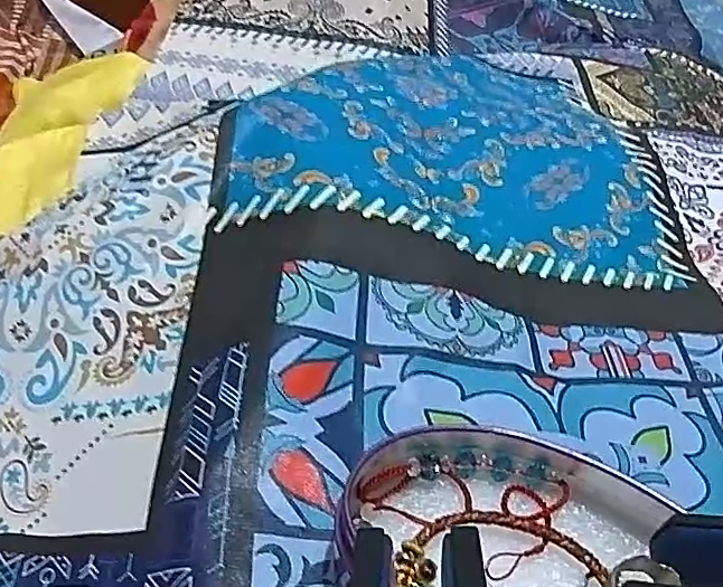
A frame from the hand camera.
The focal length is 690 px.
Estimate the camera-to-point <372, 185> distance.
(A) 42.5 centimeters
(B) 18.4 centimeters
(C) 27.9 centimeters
C

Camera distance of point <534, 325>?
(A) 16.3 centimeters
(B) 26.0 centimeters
B

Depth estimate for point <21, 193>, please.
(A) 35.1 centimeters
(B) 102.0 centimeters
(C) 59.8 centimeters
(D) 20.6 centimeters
A

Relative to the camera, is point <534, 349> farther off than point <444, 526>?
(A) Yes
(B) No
A

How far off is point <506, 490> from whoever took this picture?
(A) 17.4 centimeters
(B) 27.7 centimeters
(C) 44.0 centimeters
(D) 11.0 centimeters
A

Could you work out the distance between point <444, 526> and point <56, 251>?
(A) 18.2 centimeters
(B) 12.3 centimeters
A

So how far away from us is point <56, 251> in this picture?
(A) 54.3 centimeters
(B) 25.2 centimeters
B

